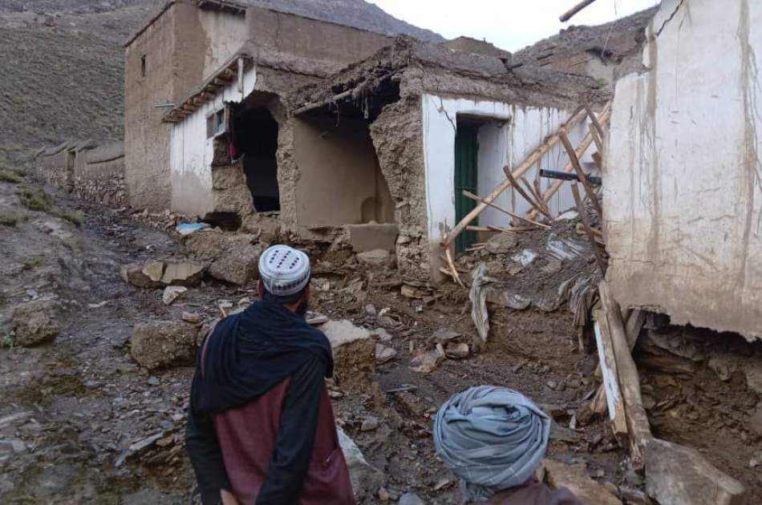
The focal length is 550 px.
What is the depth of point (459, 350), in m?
5.621
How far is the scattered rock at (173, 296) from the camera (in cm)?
642.6
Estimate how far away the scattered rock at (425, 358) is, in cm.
541.8
